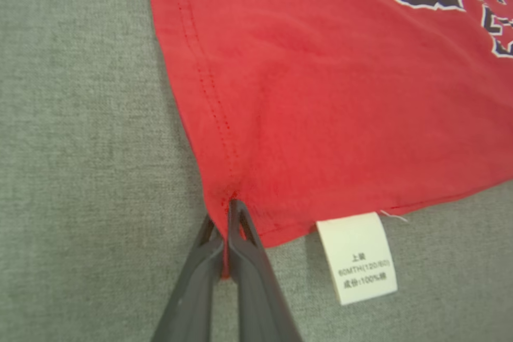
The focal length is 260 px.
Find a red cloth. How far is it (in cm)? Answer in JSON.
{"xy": [360, 111], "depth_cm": 12.0}
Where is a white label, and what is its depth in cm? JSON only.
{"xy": [353, 236], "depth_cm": 9.6}
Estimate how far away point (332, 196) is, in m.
0.107
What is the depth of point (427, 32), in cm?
14.3
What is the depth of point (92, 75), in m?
0.093
